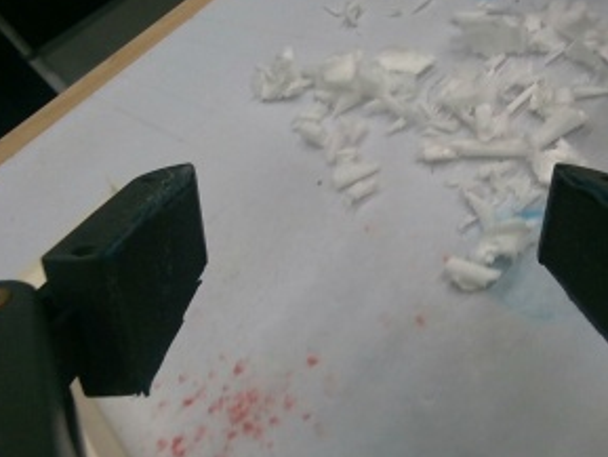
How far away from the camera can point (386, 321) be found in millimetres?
181

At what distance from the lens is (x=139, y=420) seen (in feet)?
0.645

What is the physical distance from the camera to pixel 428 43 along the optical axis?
0.930 feet

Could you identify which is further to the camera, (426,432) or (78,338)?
(426,432)

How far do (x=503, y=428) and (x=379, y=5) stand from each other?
301 mm

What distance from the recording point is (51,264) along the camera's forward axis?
0.072m

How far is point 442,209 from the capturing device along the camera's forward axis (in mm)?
202

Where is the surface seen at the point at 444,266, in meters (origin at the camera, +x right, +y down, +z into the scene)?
(0.059, 0.016, 0.186)

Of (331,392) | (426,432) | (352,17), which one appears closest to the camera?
(426,432)

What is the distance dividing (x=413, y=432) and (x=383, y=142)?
14.7 centimetres

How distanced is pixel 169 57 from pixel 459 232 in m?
0.316

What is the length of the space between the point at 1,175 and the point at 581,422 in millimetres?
413

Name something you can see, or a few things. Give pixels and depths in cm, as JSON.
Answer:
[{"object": "scraps", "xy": [472, 104], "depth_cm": 23.2}]

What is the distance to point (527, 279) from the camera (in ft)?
0.555

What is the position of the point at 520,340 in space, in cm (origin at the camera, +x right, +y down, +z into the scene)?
(7.8, 4.0, 15.7)

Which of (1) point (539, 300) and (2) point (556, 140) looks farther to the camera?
(2) point (556, 140)

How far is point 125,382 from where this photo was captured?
0.079 meters

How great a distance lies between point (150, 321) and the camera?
0.083m
